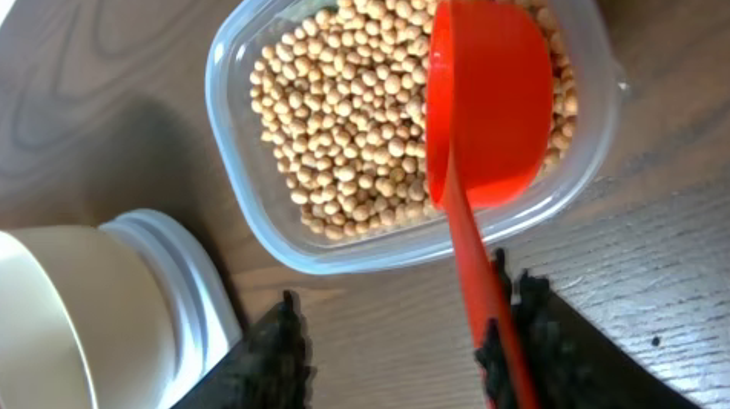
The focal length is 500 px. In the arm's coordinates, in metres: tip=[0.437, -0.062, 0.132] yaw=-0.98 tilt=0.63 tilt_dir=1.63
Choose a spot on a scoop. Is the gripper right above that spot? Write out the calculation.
Scoop: pixel (489, 72)
Spot straight below the gripper: (574, 203)
Error right in the image: about -0.004 m
Error up in the image: about 0.052 m
Image right, in the arm's axes = (cos(yaw), sin(yaw)) = (cos(-0.98), sin(-0.98)) = (0.557, -0.830)
Image up, in the arm's axes = (-sin(yaw), cos(yaw)) = (0.830, 0.557)
Move = error right * image right + error up * image up = -0.004 * (0.557, -0.830) + 0.052 * (0.830, 0.557) = (0.041, 0.032) m
Target = tip + move = (0.437, -0.062) + (0.041, 0.032) = (0.478, -0.030) m
Distance to move = sqrt(0.041^2 + 0.032^2) = 0.052 m
Lined up (within 0.02 m)? 0.052 >= 0.02, so no
